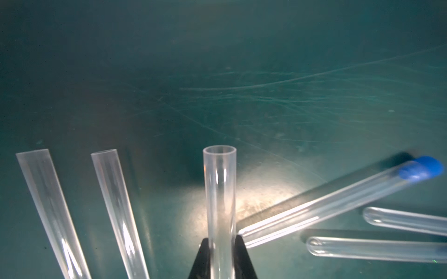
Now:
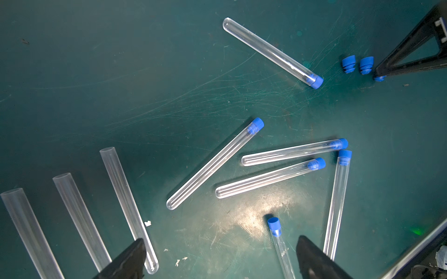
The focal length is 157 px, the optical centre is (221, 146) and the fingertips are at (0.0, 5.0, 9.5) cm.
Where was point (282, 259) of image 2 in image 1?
out of view
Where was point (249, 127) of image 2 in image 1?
[409, 168]
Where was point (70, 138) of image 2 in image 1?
[125, 95]
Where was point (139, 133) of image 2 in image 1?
[229, 119]
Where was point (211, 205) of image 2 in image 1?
[291, 254]
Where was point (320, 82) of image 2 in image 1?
out of view
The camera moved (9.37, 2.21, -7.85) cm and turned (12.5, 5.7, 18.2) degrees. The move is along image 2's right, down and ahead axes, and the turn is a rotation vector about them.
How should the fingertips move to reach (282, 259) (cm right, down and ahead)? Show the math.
Match in image 1: out of view, so can't triangulate
Estimated depth: about 21.9 cm
Right of the camera: about 8.6 cm
Down from the camera: about 14.8 cm
From the fingertips = (right, down, depth) - fingertips = (8.6, 14.8, 21.9) - (0.0, 5.0, 9.5) = (8.6, 9.8, 12.4) cm
Between the fingers? no
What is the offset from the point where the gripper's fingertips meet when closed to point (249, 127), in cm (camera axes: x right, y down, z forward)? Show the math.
Match in image 1: (409, 168)
Lens distortion: small
Corrected for the turn = (409, 168) rotated by (-12.5, -5.7, -18.2) degrees = (380, 146)
Shift in x = 380 - 249 = 131 px
Pixels from centre = 380 - 221 = 159 px
Depth = (focal length * move right - pixels from centre * move ahead) / shift = (157 * 9.37 - 159 * (-7.85)) / 131 = (1471.09 - (-1248.15)) / 131 = 2719.24 / 131 = 20.8 cm
Right of the camera: about 3.8 cm
Down from the camera: about -2.3 cm
From the fingertips = (right, down, depth) - fingertips = (3.8, -2.3, 20.8) - (0.0, 5.0, 9.5) = (3.8, -7.3, 11.3) cm
Between the fingers? no
